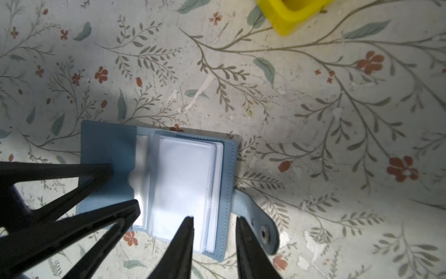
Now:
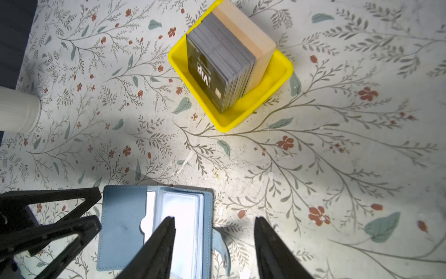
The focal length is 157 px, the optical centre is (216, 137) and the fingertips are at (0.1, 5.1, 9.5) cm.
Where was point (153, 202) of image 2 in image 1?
[145, 151]
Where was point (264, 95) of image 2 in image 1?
out of view
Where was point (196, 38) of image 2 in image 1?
out of view
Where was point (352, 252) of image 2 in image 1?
[441, 215]
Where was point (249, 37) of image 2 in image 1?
out of view
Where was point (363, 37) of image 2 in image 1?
out of view
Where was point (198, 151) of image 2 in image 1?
[220, 75]
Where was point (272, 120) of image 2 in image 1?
[352, 25]
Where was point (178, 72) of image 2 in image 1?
out of view
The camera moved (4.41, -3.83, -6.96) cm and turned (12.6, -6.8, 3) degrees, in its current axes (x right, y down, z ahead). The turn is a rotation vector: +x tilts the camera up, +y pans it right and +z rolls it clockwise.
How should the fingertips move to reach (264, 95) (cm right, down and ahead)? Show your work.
Match in image 1: out of view, so can't triangulate
Estimated depth ≈ 16.0 cm
Right of the camera ≈ 5.0 cm
Down from the camera ≈ -3.9 cm
Offset = (right, down, depth) - fingertips = (5.0, -3.9, 16.0) - (0.1, 5.1, 9.5) = (4.9, -9.0, 6.5) cm
Is that point where the fingertips would close? no
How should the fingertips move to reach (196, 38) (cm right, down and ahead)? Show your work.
Match in image 1: out of view, so can't triangulate
Estimated depth ≈ 18.1 cm
Right of the camera ≈ -2.3 cm
Down from the camera ≈ -10.6 cm
Offset = (right, down, depth) - fingertips = (-2.3, -10.6, 18.1) - (0.1, 5.1, 9.5) = (-2.4, -15.7, 8.6) cm
Is that point where the fingertips would close? no
